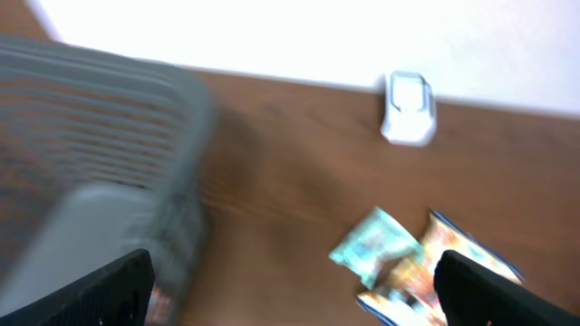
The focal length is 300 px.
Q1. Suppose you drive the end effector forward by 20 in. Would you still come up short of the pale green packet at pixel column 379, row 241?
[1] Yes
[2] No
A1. 2

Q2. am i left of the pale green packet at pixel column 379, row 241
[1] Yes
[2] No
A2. 1

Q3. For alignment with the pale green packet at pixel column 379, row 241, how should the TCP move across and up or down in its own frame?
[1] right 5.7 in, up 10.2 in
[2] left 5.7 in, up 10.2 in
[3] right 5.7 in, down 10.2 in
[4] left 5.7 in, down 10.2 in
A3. 3

